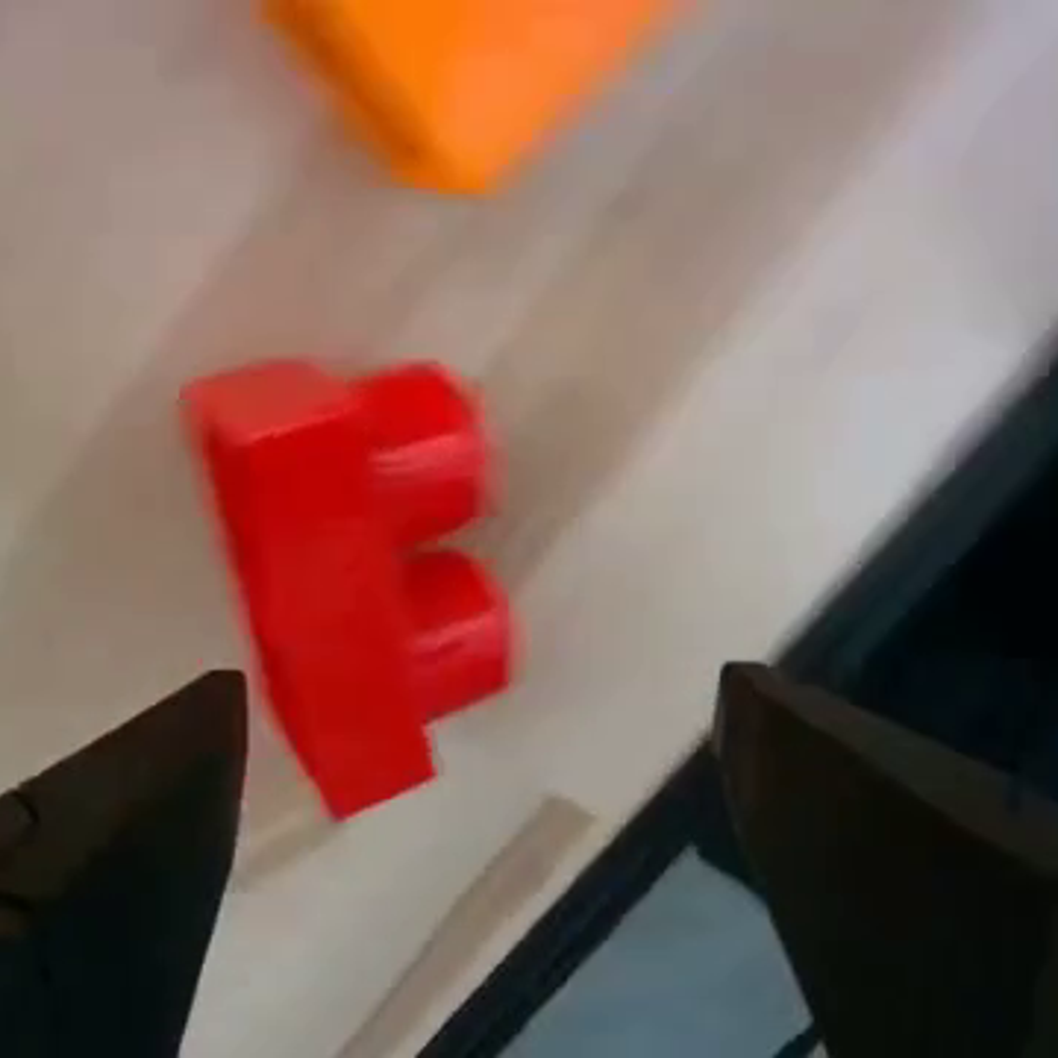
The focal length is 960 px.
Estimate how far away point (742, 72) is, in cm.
14.9
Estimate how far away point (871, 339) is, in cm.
17.6
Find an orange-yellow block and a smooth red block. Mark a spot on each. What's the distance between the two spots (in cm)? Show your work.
Orange-yellow block: at (459, 74), depth ≈ 10.6 cm
Smooth red block: at (348, 459), depth ≈ 12.2 cm
Offset in the image plane ≈ 4.4 cm
Depth offset = 12.2 − 10.6 = 1.6 cm
Straight-line distance = √(offset in the image plane² + depth offset²) = √(4.4² + 1.6²) = 4.7 cm
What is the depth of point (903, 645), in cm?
21.0
